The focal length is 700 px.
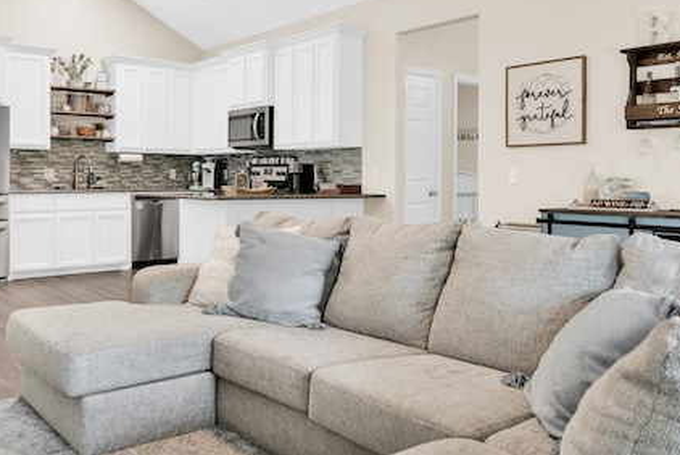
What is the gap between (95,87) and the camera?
25.4ft

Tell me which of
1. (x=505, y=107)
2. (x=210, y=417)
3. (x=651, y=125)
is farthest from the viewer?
(x=505, y=107)

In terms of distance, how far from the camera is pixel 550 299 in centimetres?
226

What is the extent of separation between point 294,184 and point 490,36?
99.8 inches

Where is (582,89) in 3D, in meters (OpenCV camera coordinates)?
(1.70, -0.97, 5.10)

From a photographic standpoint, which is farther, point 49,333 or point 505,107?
point 505,107

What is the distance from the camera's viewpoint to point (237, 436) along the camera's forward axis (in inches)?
106

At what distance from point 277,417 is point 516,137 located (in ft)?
12.2

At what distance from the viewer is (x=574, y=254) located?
2299mm

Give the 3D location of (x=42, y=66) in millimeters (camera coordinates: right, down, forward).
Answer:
(-3163, -1708, 7225)

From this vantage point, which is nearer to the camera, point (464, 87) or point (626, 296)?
point (626, 296)

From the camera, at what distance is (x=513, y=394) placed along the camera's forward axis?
2.07 metres

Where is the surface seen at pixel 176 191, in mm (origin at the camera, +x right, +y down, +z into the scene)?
(-2022, -447, 8539)

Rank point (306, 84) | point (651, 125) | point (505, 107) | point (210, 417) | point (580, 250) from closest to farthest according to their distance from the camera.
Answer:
point (580, 250), point (210, 417), point (651, 125), point (505, 107), point (306, 84)

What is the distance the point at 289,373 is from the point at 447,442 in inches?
30.8

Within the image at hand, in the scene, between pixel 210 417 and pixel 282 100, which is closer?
pixel 210 417

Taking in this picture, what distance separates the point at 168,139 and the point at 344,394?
670 cm

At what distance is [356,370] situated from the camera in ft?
7.42

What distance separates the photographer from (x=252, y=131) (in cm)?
737

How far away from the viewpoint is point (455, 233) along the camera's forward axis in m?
2.75

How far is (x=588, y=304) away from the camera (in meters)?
2.12

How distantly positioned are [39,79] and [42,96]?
0.17m

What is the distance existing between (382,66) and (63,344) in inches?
189
